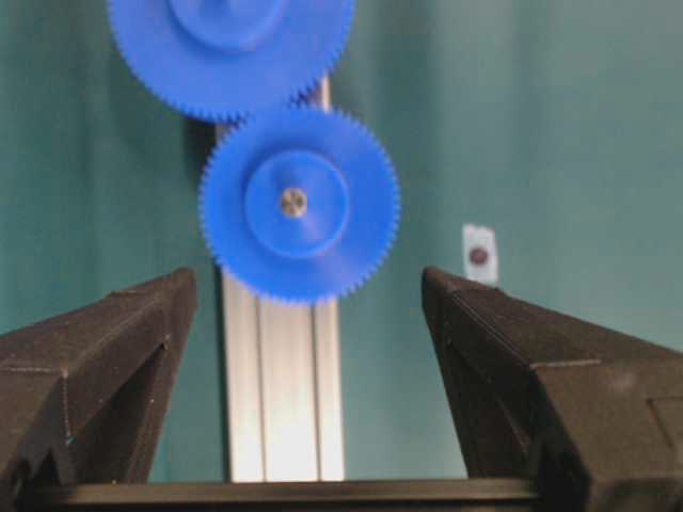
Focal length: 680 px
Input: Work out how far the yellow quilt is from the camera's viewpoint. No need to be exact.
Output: not in frame
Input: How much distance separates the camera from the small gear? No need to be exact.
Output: 0.32 m
